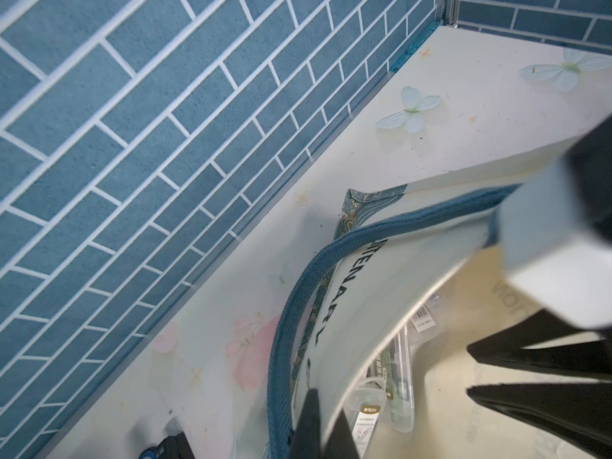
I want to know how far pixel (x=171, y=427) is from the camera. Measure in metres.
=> 0.39 metres
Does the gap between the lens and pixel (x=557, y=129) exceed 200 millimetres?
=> yes
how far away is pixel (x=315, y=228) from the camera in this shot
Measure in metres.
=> 0.44 metres
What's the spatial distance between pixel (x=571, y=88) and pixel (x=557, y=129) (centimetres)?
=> 8 centimetres
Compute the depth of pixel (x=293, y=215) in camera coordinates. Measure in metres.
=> 0.47 metres
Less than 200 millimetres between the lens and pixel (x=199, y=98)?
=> no
